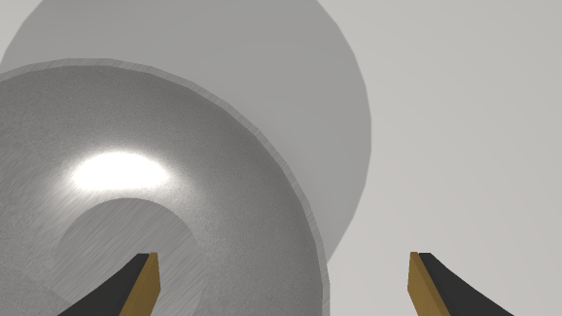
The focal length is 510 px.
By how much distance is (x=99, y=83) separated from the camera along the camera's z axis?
0.22 meters

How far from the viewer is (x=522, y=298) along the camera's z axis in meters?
0.27

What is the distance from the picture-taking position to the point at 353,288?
0.891 feet

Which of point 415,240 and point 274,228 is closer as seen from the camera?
point 274,228

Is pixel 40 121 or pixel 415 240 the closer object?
pixel 40 121

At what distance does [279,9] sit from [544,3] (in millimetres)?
144

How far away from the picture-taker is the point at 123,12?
10.87 inches

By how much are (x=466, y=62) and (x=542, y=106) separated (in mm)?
47

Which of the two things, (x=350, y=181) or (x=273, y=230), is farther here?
(x=350, y=181)

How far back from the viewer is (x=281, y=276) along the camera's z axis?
0.24 metres

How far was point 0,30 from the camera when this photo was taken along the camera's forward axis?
0.900 feet

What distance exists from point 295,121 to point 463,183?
0.313 feet

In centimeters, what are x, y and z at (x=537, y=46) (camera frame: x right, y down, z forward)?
(13.8, -6.0, 27.9)

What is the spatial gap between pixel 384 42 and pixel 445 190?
3.38 inches

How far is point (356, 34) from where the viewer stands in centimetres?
27.8

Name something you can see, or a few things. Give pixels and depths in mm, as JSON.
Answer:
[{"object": "bowl", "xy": [124, 191], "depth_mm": 267}]

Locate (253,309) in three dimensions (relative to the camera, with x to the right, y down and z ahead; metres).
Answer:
(-0.014, 0.075, 0.254)

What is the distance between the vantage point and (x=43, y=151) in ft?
0.82
